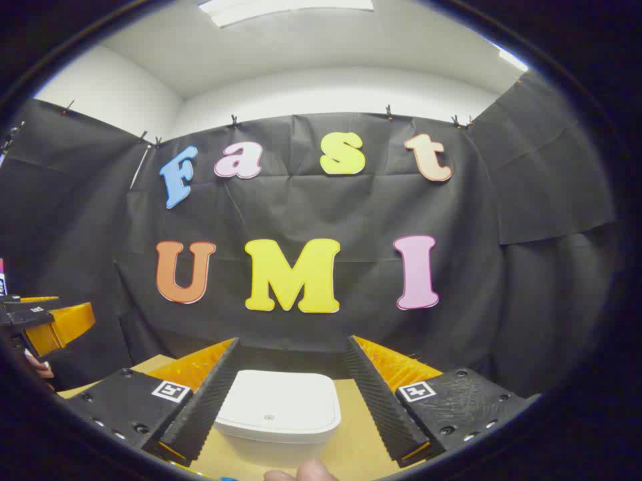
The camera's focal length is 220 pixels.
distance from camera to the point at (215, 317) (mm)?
695 millimeters.

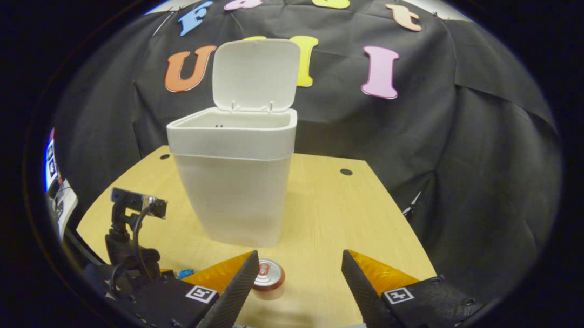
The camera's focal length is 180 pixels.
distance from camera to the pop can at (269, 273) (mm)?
194 millimeters.

